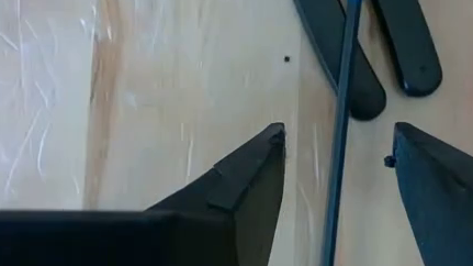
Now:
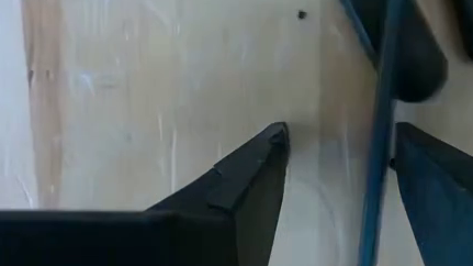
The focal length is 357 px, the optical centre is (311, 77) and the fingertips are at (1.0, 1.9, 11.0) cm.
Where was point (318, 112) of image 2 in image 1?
[296, 129]
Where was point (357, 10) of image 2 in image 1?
[323, 54]
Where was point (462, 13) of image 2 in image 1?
[394, 59]
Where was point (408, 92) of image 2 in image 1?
[360, 113]
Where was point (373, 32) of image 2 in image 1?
[334, 69]
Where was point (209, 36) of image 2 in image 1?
[222, 71]
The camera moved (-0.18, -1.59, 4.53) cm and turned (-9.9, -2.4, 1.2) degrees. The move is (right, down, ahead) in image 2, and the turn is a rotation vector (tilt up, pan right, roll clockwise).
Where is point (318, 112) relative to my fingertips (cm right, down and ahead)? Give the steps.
Match in image 1: (296, 129)
Lens distortion: small
Corrected for the turn = (296, 129) rotated by (9.9, 2.4, -1.2) degrees = (312, 67)
Shift in y = 67 - 112 = -45 px
Pixels from centre = 67 - 77 = -10 px
Depth = (focal length * move down - pixels from centre * move ahead) / shift = (357 * (-1.59) - (-10) * 4.53) / (-45) = (-567.63 - (-45.3)) / (-45) = -522.33 / (-45) = 11.6 cm
Right of the camera = (x - centre x) * depth / focal length = (318 - 311) * 11.6 / 357 = 0.2 cm
Down from the camera = (y - centre y) * depth / focal length = (112 - 77) * 11.6 / 357 = 1.1 cm
From the fingertips = (right, down, depth) - fingertips = (0.2, 1.1, 11.6) - (1.0, 1.9, 11.0) = (-0.8, -0.8, 0.6) cm
If I closed now, would that point be between the fingertips? maybe
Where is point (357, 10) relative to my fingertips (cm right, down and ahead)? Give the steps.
Match in image 1: (323, 54)
Lens distortion: small
Corrected for the turn = (323, 54) rotated by (9.9, 2.4, -1.2) degrees = (337, -10)
Shift in x = 337 - 357 = -20 px
Pixels from centre = 337 - 311 = 26 px
Depth = (focal length * move right - pixels from centre * move ahead) / shift = (357 * (-0.18) - 26 * 4.53) / (-20) = (-64.26 - 117.78) / (-20) = -182.04 / (-20) = 9.1 cm
Right of the camera = (x - centre x) * depth / focal length = (357 - 311) * 9.1 / 357 = 1.2 cm
Down from the camera = (y - centre y) * depth / focal length = (10 - 77) * 9.1 / 357 = -1.7 cm
From the fingertips = (right, down, depth) - fingertips = (1.2, -1.7, 9.1) - (1.0, 1.9, 11.0) = (0.2, -3.6, -1.9) cm
If I closed now, would that point be between the fingertips? no
